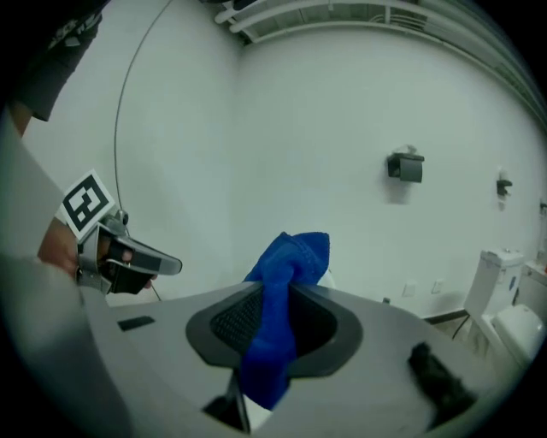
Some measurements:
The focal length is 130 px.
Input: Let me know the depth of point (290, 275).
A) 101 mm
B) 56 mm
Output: A
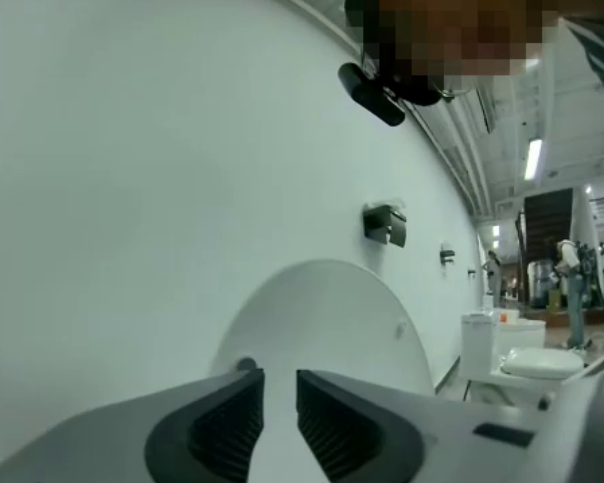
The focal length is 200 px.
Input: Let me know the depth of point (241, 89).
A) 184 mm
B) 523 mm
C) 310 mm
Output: B
